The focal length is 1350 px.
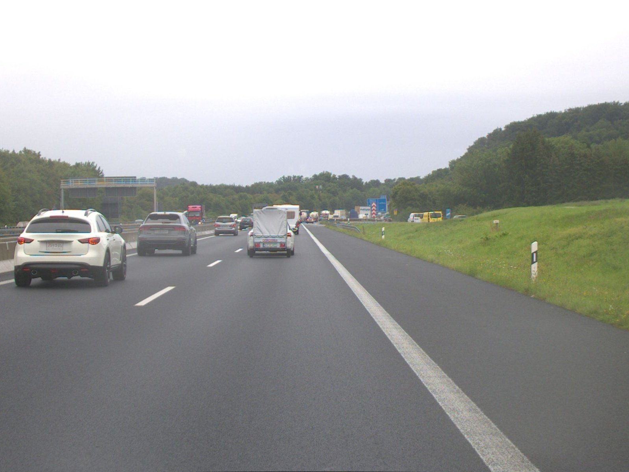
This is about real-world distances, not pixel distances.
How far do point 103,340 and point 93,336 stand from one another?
0.54 meters

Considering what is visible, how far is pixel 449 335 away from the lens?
17.4m

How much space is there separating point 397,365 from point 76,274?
15.0 metres

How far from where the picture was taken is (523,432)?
9.60 metres

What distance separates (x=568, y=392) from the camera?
472 inches

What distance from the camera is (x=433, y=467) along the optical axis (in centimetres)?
819

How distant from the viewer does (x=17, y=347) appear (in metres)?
15.2

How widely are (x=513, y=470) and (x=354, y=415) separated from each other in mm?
2422

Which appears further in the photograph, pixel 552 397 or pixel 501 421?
pixel 552 397

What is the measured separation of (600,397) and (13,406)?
16.0 feet

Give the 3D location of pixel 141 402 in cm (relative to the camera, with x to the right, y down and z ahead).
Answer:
(-143, 137, 1111)

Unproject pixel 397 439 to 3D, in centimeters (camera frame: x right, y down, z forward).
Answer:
(57, 138, 919)

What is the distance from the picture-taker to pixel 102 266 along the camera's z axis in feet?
89.4

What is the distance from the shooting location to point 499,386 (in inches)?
485

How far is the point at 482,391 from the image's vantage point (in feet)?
38.9

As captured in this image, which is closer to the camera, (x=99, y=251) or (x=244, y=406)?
(x=244, y=406)

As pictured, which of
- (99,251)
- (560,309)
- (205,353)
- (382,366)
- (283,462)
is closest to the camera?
(283,462)

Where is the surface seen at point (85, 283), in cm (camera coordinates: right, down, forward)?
(-498, 102, 2921)

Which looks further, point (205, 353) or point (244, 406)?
point (205, 353)

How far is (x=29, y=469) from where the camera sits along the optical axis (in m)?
8.08

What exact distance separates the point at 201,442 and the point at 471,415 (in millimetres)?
2328

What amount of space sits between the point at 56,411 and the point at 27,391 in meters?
1.21

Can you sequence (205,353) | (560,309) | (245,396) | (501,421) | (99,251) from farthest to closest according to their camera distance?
(99,251) → (560,309) → (205,353) → (245,396) → (501,421)
